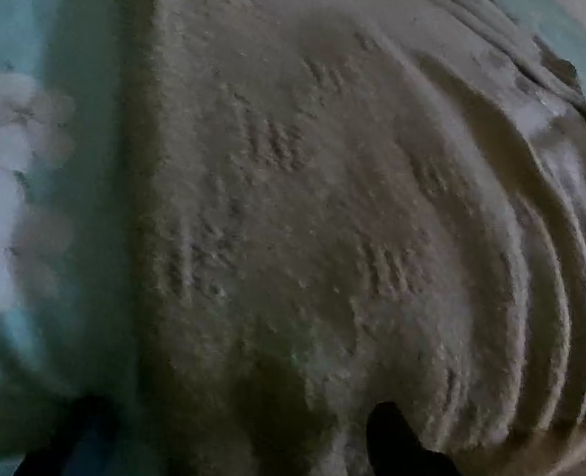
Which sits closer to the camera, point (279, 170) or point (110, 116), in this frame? point (110, 116)
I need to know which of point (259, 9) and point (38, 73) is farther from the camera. point (259, 9)
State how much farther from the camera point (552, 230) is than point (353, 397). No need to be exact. 0.08 m
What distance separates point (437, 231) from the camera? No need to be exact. 0.16 m
